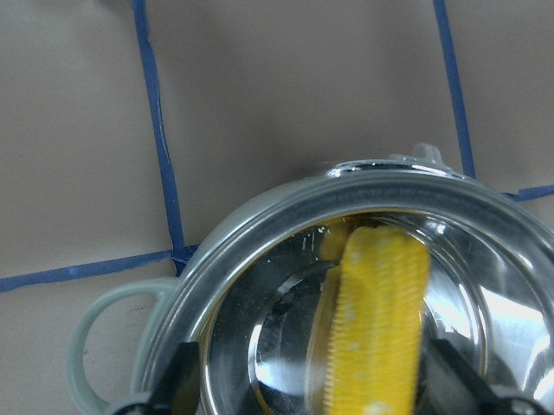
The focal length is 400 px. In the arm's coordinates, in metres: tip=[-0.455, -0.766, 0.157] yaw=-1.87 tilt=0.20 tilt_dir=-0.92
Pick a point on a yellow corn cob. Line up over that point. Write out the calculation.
Yellow corn cob: at (376, 332)
Going straight down, the gripper lands at: (279, 302)
Error right in the picture ≈ 0.050 m
Error up in the picture ≈ -0.011 m
Picture right, in the arm's axes = (cos(yaw), sin(yaw)) = (cos(-1.87), sin(-1.87)) = (-0.295, -0.956)
Picture up, in the arm's axes = (-sin(yaw), cos(yaw)) = (0.956, -0.295)
Move = error right * picture right + error up * picture up = 0.050 * (-0.295, -0.956) + (-0.011) * (0.956, -0.295) = (-0.025, -0.045) m
New position = tip + move = (-0.455, -0.766) + (-0.025, -0.045) = (-0.480, -0.811) m
Distance to move = sqrt((-0.025)^2 + (-0.045)^2) = 0.051 m
Lined up to begin with (within 0.02 m)? 0.051 >= 0.02, so no
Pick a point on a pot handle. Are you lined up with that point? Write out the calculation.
Pot handle: at (89, 402)
Going straight down, the gripper lands at: (279, 302)
Error right in the picture ≈ -0.097 m
Error up in the picture ≈ -0.028 m
Picture right, in the arm's axes = (cos(yaw), sin(yaw)) = (cos(-1.87), sin(-1.87)) = (-0.295, -0.956)
Picture up, in the arm's axes = (-sin(yaw), cos(yaw)) = (0.956, -0.295)
Move = error right * picture right + error up * picture up = -0.097 * (-0.295, -0.956) + (-0.028) * (0.956, -0.295) = (0.002, 0.101) m
New position = tip + move = (-0.455, -0.766) + (0.002, 0.101) = (-0.453, -0.665) m
Distance to move = sqrt(0.002^2 + 0.101^2) = 0.101 m
Lined up (within 0.02 m)? 0.101 >= 0.02, so no
